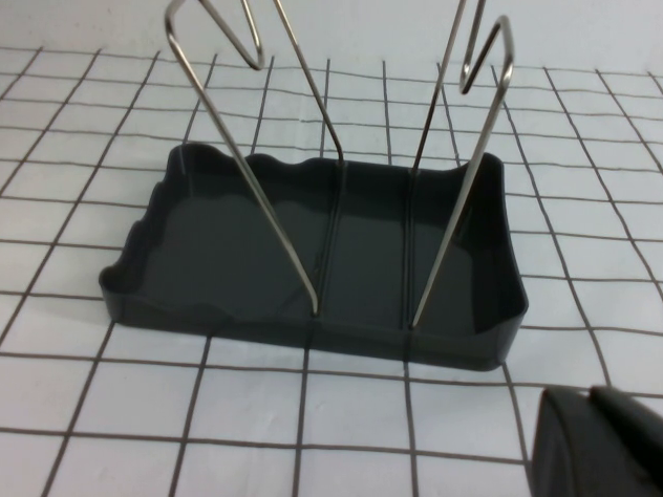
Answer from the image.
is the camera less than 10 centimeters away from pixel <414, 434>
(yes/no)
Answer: no
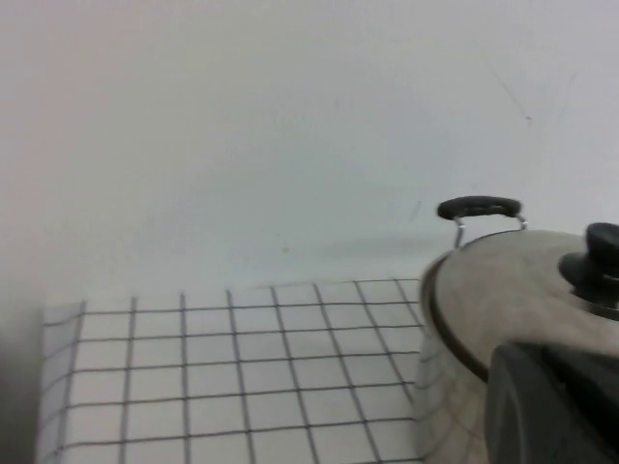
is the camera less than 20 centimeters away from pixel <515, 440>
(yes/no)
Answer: yes
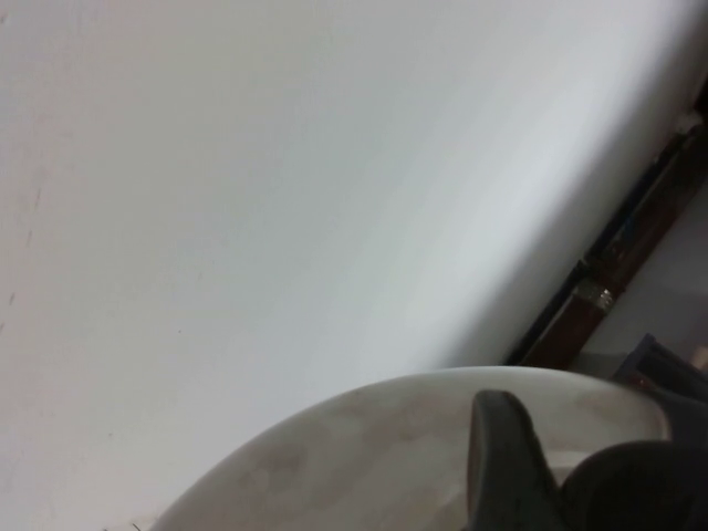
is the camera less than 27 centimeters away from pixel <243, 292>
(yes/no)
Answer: no
